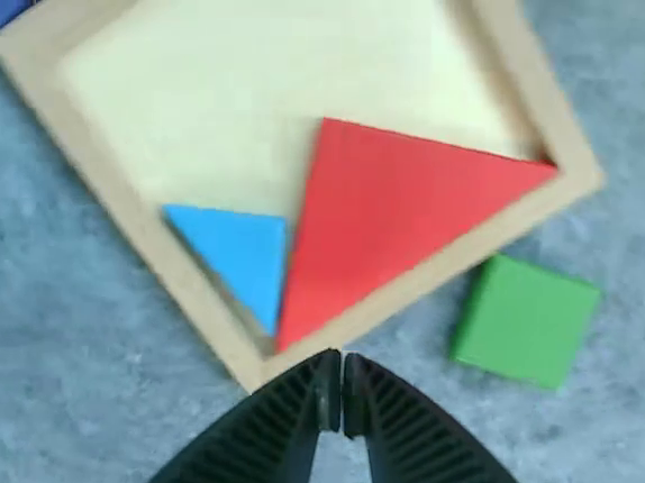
If the photo is rotated 90 degrees clockwise, which ends up farther left: the green square or the red triangle?
Answer:
the green square
Once the picture is given a quarter turn to the left, is the green square positioned higher or lower than the red triangle?
Answer:
higher
If the green square shifted slightly left in the frame, would the horizontal distance between the green square and the red triangle shrink?
Answer:
yes
If a printer prints this photo starting from its top edge, which of the red triangle or the green square gets printed first?
Answer:
the red triangle
